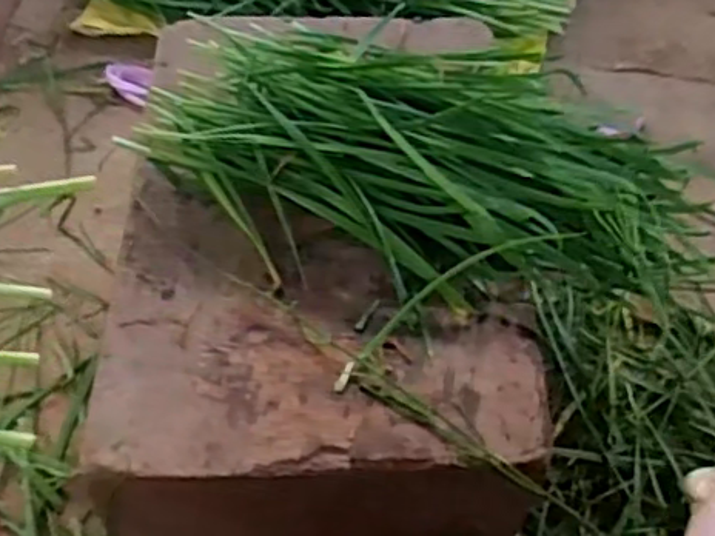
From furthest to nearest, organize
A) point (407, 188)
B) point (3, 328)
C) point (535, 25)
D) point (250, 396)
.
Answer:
1. point (535, 25)
2. point (3, 328)
3. point (407, 188)
4. point (250, 396)

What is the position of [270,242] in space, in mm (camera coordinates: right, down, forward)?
(-62, -18, 624)

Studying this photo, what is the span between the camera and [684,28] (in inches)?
43.92

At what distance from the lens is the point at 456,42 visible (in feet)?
2.490

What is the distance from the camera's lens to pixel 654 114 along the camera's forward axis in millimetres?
1022

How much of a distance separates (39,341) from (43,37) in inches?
17.38

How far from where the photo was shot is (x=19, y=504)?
72.2 centimetres

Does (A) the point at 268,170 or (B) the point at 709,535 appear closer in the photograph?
(B) the point at 709,535

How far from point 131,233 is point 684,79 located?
71.4 centimetres

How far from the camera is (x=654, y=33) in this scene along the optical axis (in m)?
1.110

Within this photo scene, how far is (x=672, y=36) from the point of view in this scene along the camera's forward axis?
110.9 cm

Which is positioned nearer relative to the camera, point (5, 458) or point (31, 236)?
point (5, 458)

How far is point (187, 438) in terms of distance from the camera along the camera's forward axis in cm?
54.5

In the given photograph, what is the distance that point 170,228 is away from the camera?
0.639 meters

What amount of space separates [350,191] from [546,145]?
14.7 centimetres

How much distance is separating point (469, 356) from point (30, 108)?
639 mm

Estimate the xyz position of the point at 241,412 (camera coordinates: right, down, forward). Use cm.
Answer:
(-7.4, 9.2, 55.7)

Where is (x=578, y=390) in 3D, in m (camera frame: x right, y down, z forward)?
(0.199, 0.110, 0.786)

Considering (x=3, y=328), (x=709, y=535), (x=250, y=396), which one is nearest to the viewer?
(x=709, y=535)

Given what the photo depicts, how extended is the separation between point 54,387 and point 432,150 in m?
0.411

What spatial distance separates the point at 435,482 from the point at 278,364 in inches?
5.34

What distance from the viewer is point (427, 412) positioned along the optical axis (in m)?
0.558

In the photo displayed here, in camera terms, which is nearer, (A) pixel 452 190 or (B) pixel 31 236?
(A) pixel 452 190
